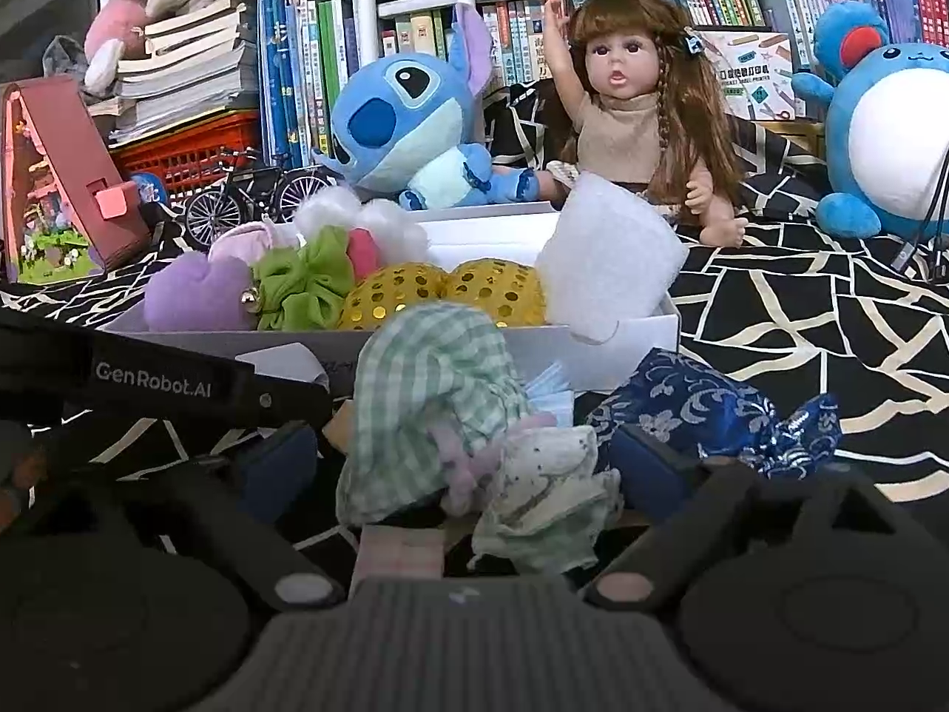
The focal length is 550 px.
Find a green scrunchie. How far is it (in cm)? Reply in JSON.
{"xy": [302, 284], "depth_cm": 30.6}
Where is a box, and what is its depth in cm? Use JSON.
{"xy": [598, 368], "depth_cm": 23.1}
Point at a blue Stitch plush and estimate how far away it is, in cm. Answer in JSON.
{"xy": [404, 114], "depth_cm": 46.1}
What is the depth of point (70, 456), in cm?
21.2
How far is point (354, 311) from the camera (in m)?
0.290
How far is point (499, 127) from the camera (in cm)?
56.8
